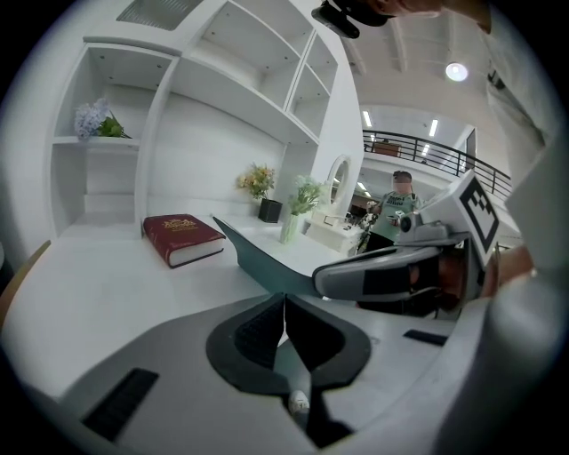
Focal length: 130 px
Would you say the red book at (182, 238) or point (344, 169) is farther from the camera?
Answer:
Point (344, 169).
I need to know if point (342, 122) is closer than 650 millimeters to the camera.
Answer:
Nope.
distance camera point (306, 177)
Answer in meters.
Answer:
Approximately 0.448 meters.
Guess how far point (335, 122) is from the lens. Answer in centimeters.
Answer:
Approximately 108.5 centimeters.
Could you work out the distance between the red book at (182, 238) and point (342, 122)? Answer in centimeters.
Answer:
Approximately 174.4 centimeters.
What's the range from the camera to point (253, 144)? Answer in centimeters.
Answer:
Approximately 65.2 centimeters.
